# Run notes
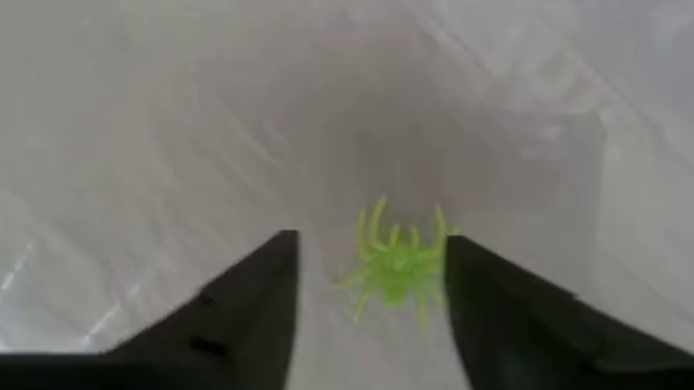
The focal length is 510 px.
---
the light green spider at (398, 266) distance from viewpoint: 11.9 cm.
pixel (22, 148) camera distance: 12.0 cm.
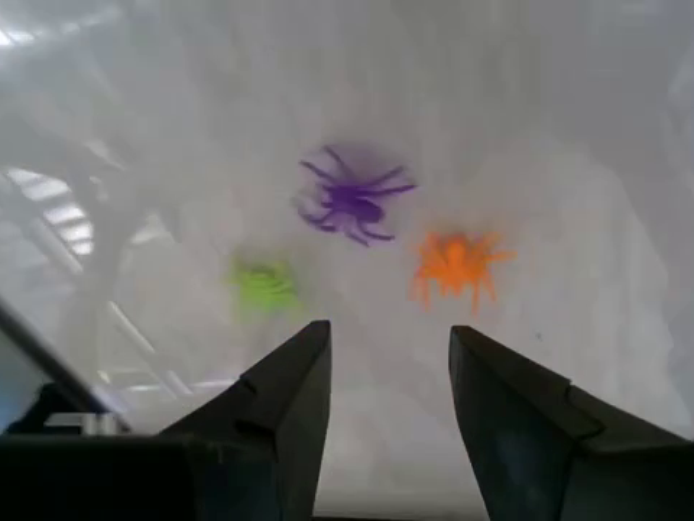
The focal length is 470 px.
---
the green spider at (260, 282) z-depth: 17.9 cm.
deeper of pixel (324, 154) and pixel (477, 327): Pixel (477, 327).
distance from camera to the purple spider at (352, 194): 14.8 cm.
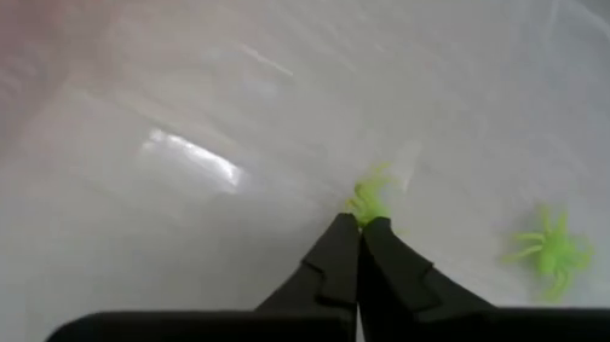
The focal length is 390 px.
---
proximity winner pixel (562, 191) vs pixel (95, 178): Pixel (95, 178).
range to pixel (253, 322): 3.5 cm.
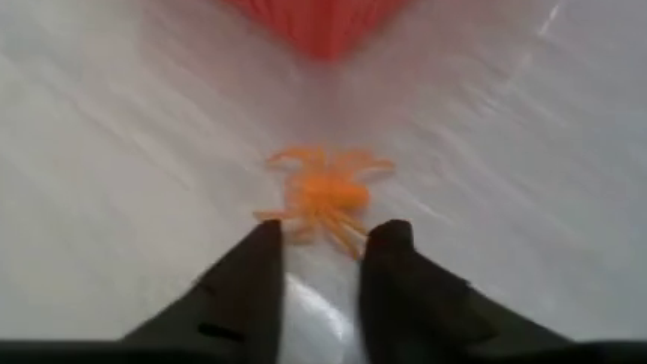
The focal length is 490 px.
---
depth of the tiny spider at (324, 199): 11.7 cm.
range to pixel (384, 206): 11.7 cm.
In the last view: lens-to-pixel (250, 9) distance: 13.5 cm.
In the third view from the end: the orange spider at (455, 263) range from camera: 15.6 cm.
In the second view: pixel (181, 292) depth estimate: 19.2 cm.
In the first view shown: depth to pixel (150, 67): 11.2 cm.
